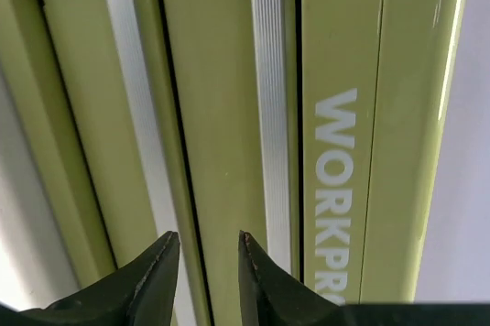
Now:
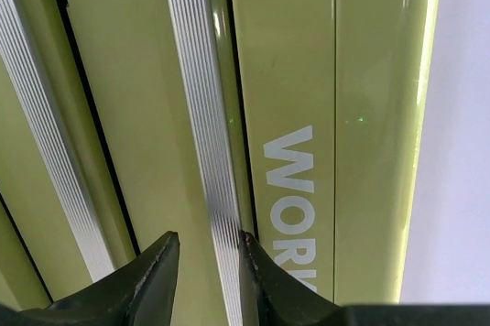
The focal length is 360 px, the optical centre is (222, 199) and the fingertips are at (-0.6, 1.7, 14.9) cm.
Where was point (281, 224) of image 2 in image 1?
[324, 175]
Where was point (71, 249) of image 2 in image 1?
[141, 202]
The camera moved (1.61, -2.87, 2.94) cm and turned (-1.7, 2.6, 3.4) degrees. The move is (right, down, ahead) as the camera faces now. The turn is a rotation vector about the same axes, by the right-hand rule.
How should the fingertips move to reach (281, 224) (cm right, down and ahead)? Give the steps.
In image 1: (324, 175)
Lens distortion: small
Without the rotation = (324, 175) rotated by (1.7, -2.6, -3.4) degrees = (305, 159)
Shift in y = 159 - 224 = -65 px
Pixels from centre = 159 - 199 = -40 px
Depth = (focal length * move down - pixels from centre * move ahead) / shift = (360 * (-2.87) - (-40) * 2.94) / (-65) = (-1033.2 - (-117.6)) / (-65) = -915.6 / (-65) = 14.1 cm
Right of the camera = (x - centre x) * depth / focal length = (281 - 222) * 14.1 / 360 = 2.3 cm
Down from the camera = (y - centre y) * depth / focal length = (224 - 199) * 14.1 / 360 = 1.0 cm
Offset = (right, down, depth) - fingertips = (2.3, 1.0, 14.1) - (-0.6, 1.7, 14.9) = (2.9, -0.7, -0.8) cm
Between the fingers? maybe
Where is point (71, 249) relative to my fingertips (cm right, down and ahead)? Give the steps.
In image 1: (141, 202)
Lens distortion: small
Without the rotation = (141, 202) rotated by (1.7, -2.6, -3.4) degrees = (124, 197)
Shift in x = 124 - 71 = 53 px
Pixels from centre = 124 - 222 = -98 px
Depth = (focal length * move right - pixels from centre * move ahead) / shift = (360 * 1.61 - (-98) * 2.94) / 53 = (579.6 - (-288.12)) / 53 = 867.72 / 53 = 16.4 cm
Right of the camera = (x - centre x) * depth / focal length = (71 - 222) * 16.4 / 360 = -6.9 cm
Down from the camera = (y - centre y) * depth / focal length = (249 - 199) * 16.4 / 360 = 2.3 cm
Offset = (right, down, depth) - fingertips = (-6.9, 2.3, 16.4) - (-0.6, 1.7, 14.9) = (-6.3, 0.6, 1.5) cm
Between the fingers? no
